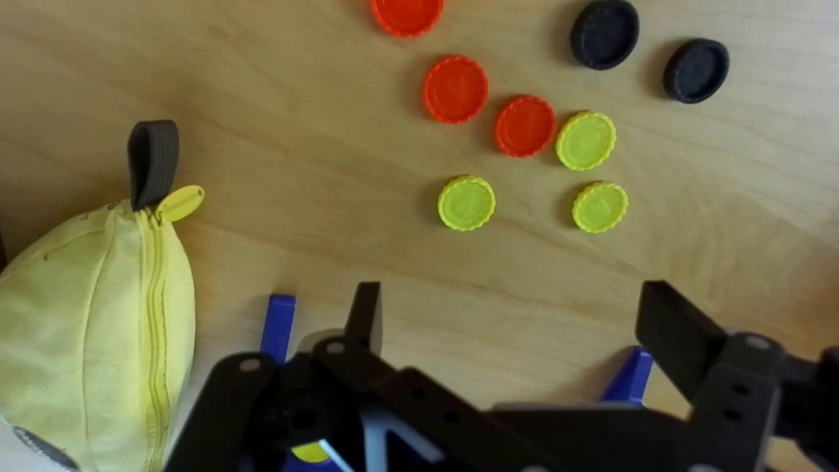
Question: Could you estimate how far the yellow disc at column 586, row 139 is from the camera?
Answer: 25.7 centimetres

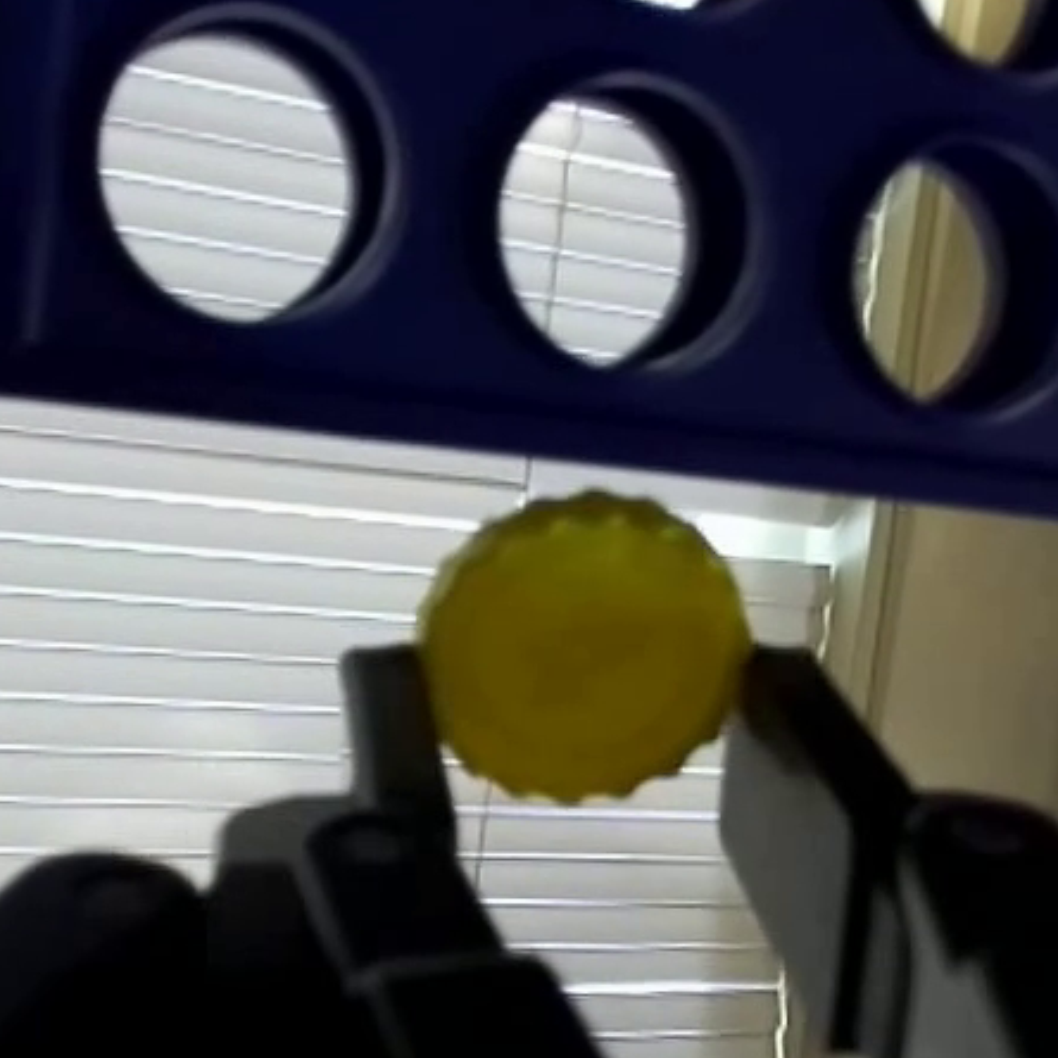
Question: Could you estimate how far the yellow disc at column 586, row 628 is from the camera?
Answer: 15.8 centimetres

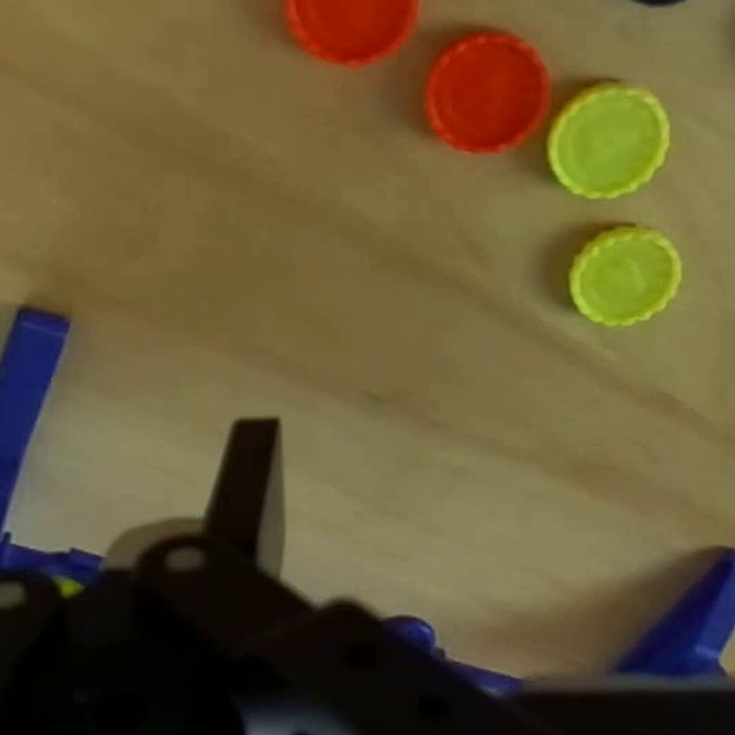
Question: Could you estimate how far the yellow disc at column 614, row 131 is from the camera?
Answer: 27.0 centimetres

